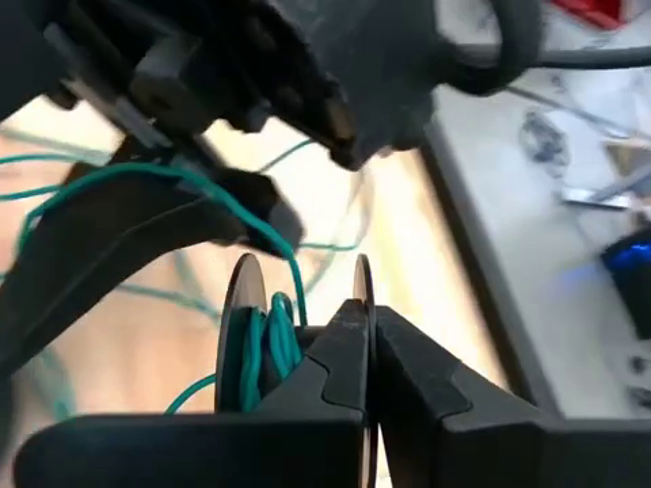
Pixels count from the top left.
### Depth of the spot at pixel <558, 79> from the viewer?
Approx. 294.0cm

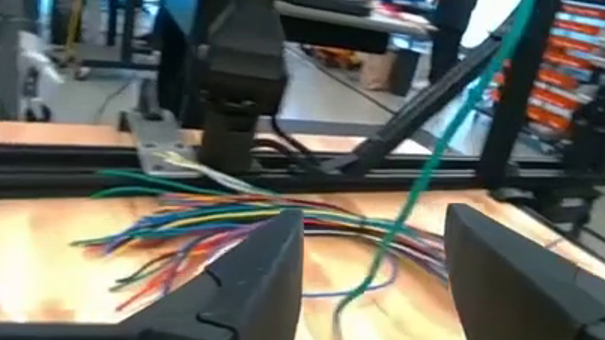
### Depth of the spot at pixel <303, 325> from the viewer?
Approx. 33.7cm

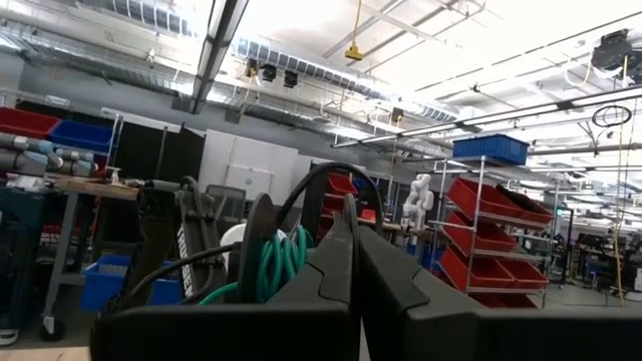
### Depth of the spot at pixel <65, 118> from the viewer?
Approx. 352.4cm

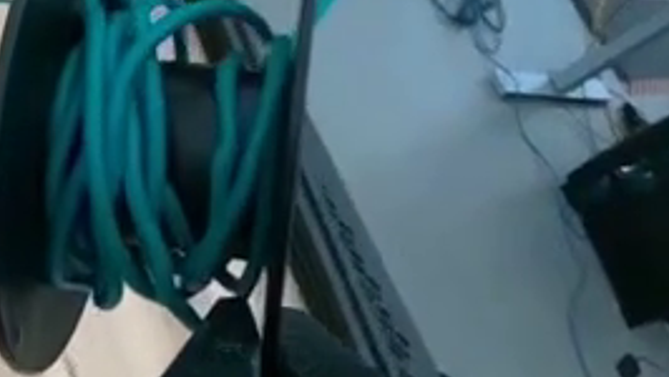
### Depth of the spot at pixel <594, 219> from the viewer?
Approx. 241.4cm

